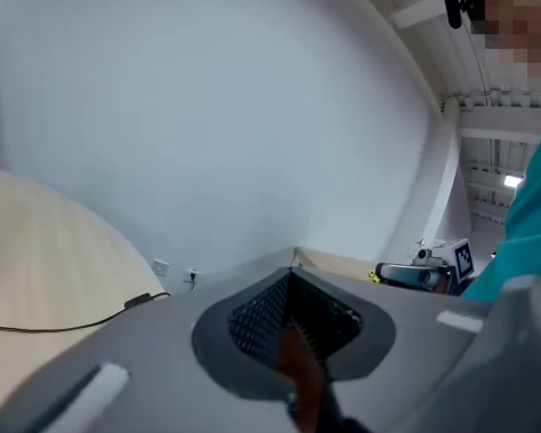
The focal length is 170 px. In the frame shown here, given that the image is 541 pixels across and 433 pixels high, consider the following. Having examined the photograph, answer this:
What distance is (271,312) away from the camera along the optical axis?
90 mm

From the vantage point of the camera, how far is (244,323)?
0.07 meters

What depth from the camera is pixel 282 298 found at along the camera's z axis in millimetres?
103

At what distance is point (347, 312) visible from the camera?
65 mm

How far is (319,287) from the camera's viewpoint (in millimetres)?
84
